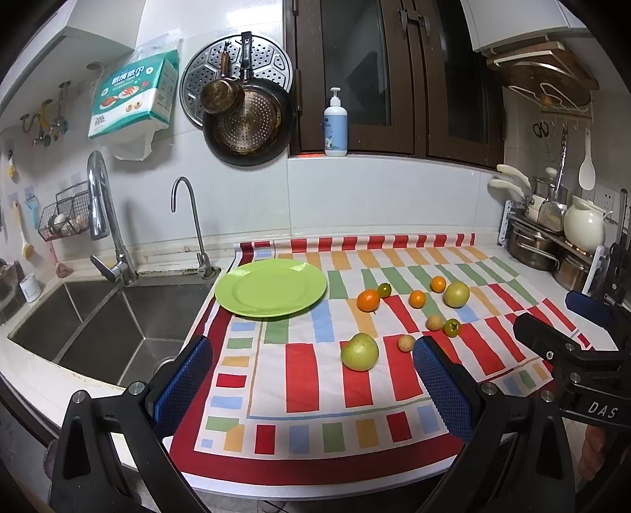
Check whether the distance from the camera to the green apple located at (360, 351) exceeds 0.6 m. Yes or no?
no
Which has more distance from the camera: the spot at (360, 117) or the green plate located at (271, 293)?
the spot at (360, 117)
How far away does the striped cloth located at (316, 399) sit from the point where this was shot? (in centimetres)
26.4 cm
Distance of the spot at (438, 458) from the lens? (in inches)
6.8 in
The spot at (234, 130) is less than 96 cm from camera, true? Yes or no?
yes
